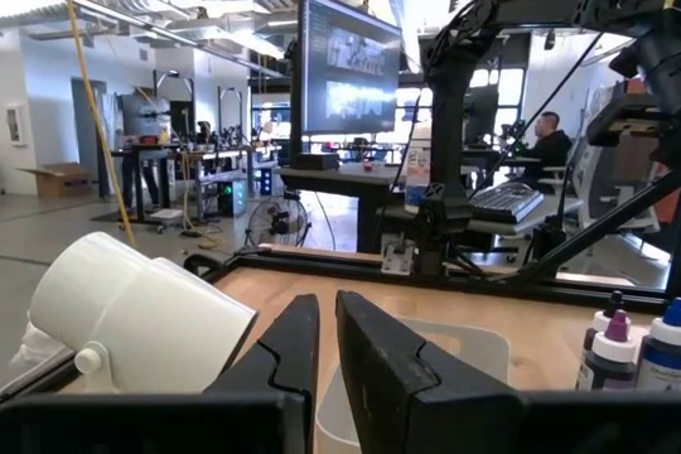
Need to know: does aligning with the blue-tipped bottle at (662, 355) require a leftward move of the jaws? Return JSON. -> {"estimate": false}
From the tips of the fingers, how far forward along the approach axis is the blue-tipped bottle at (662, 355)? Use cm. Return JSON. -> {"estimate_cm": 21.3}
